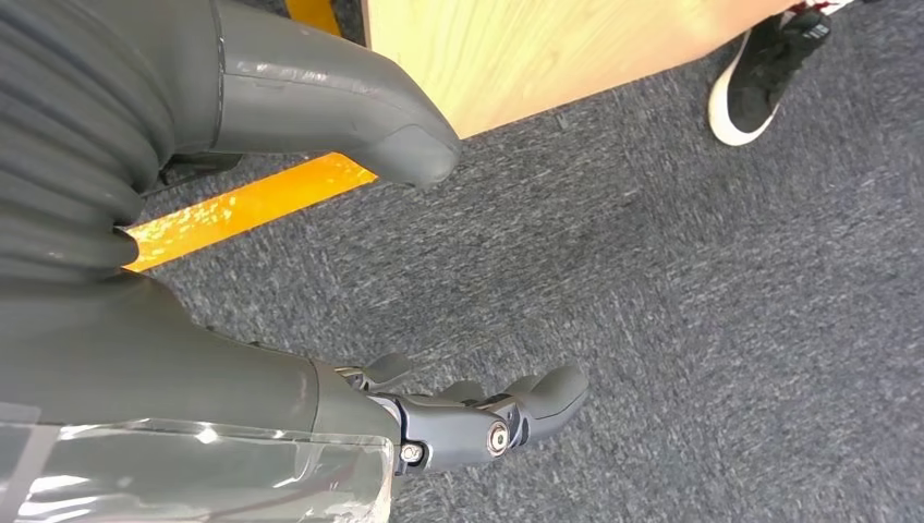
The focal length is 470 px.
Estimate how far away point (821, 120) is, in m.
0.831
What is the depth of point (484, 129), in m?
0.726
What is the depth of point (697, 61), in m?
0.792
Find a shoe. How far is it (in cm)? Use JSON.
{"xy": [783, 38], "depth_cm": 71.5}
